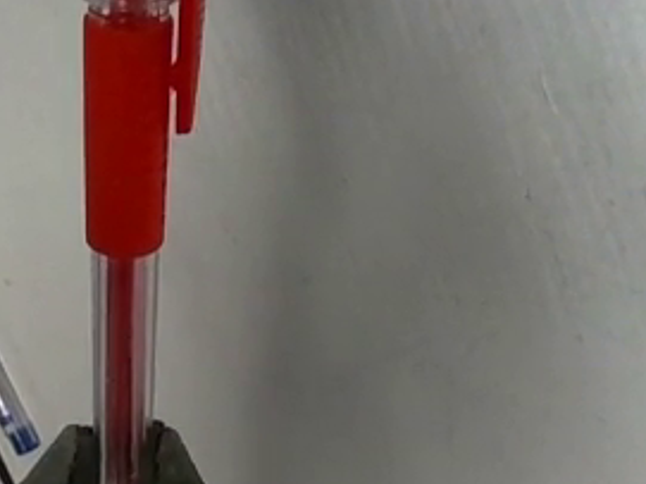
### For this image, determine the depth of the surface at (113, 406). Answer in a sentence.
The distance between the lens and the surface at (113, 406) is 0.130 meters.

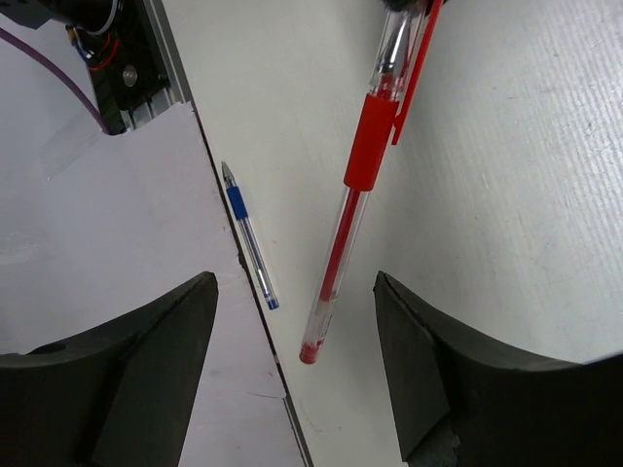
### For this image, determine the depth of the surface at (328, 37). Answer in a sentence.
The distance between the lens and the surface at (328, 37) is 0.279 meters.

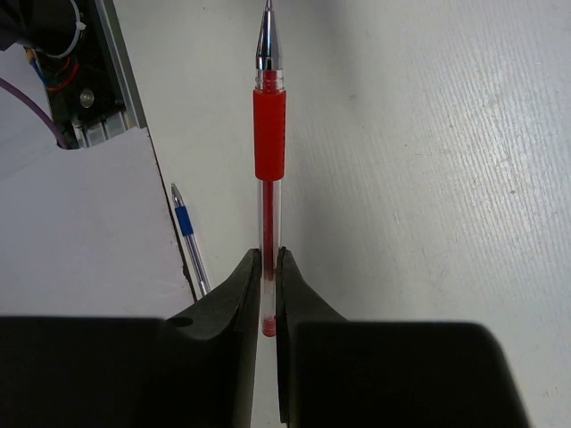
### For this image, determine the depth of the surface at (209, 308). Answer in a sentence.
The distance between the lens and the surface at (209, 308) is 0.085 meters.

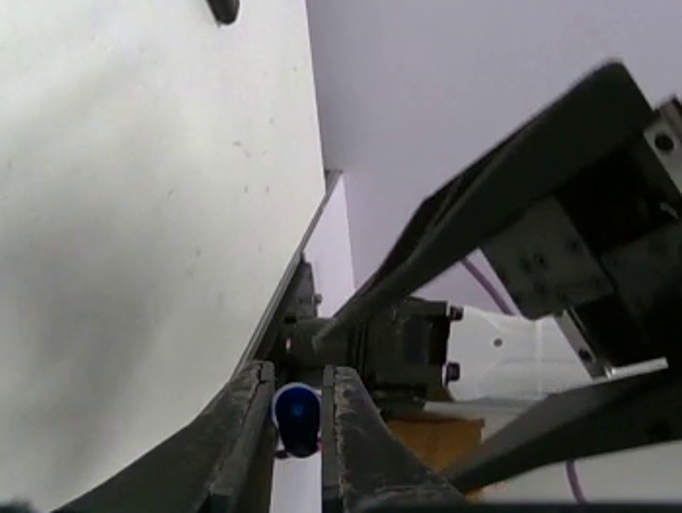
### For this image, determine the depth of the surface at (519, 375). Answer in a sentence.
The distance between the lens and the surface at (519, 375) is 0.561 meters.

